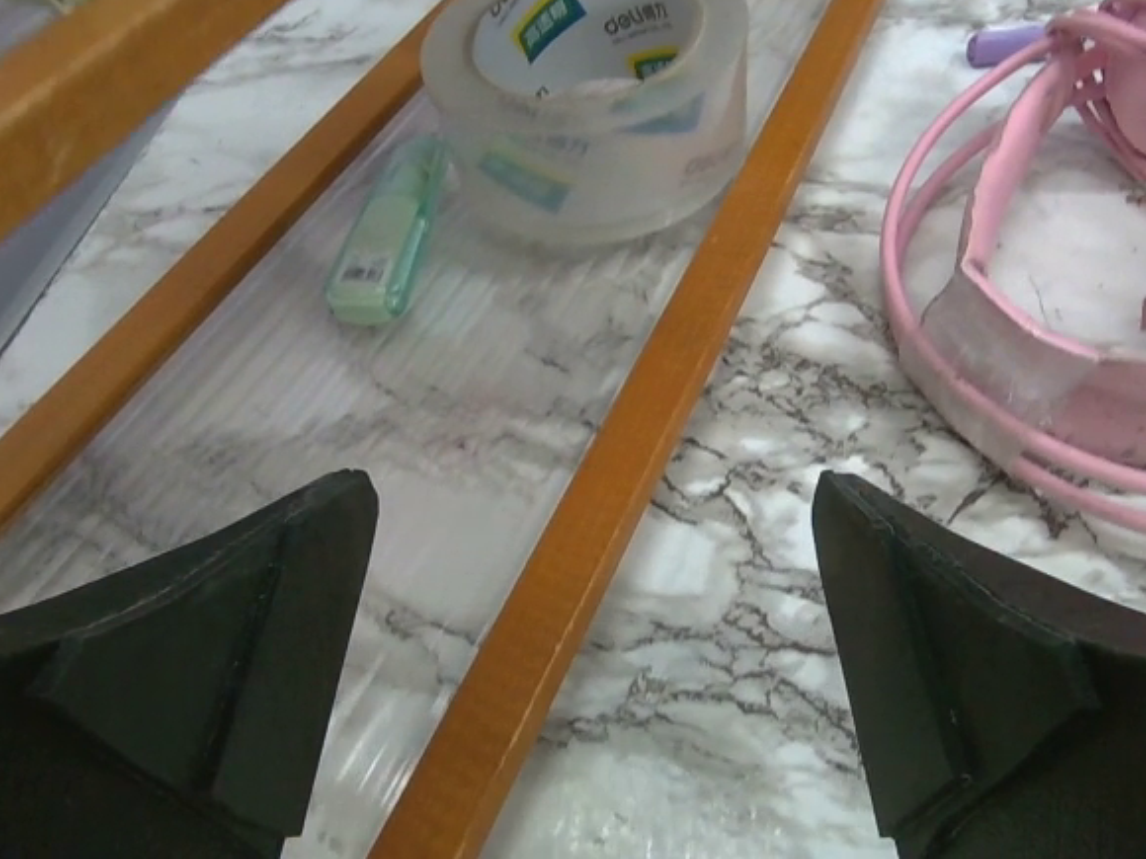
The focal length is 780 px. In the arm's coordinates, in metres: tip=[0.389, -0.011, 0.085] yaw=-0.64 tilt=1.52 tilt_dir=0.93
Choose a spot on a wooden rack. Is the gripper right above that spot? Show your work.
Wooden rack: pixel (70, 93)
Going straight down, the gripper lands at: (621, 627)
Error right in the image: about -0.049 m
Error up in the image: about 0.004 m
Image right, in the arm's axes = (cos(yaw), sin(yaw)) = (cos(-0.64), sin(-0.64)) = (0.802, -0.597)
Image up, in the arm's axes = (-sin(yaw), cos(yaw)) = (0.597, 0.802)
Move = error right * image right + error up * image up = -0.049 * (0.802, -0.597) + 0.004 * (0.597, 0.802) = (-0.037, 0.032) m
New position = tip + move = (0.389, -0.011) + (-0.037, 0.032) = (0.352, 0.021) m
Length of the move = sqrt((-0.037)^2 + 0.032^2) = 0.049 m
Lined up (within 0.02 m)? 0.049 >= 0.02, so no
